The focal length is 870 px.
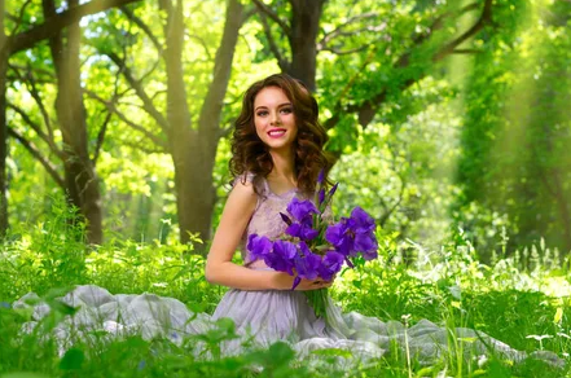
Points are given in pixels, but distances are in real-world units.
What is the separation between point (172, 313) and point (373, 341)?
125cm

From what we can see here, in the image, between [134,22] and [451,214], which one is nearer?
[134,22]

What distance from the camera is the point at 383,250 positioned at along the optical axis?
7.41 metres

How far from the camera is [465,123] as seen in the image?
26394 mm

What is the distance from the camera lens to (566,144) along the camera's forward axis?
23961 mm

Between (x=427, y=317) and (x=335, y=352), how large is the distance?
118 inches

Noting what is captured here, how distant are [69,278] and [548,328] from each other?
113 inches

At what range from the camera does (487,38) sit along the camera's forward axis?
15.8m

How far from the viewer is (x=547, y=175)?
24.5 m

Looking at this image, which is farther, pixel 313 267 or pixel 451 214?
pixel 451 214

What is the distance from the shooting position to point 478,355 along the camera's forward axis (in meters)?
3.94

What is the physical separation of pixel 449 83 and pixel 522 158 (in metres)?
4.72

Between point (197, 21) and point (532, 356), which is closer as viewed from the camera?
point (532, 356)

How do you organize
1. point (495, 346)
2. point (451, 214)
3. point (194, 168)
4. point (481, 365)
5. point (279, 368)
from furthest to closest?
point (451, 214), point (194, 168), point (495, 346), point (481, 365), point (279, 368)

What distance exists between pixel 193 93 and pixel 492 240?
14.1 m

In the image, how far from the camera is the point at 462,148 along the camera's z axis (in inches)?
1048

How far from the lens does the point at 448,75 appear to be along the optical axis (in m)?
21.1

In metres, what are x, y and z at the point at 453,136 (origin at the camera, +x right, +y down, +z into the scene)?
(6.71, -2.09, 34.44)

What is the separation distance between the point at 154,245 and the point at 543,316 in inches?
171

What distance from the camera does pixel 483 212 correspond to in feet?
89.9

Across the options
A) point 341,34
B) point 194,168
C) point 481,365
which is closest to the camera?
point 481,365

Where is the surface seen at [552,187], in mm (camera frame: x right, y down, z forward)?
(7656, -56, 24729)

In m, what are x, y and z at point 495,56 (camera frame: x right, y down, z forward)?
(4.52, -2.86, 18.64)
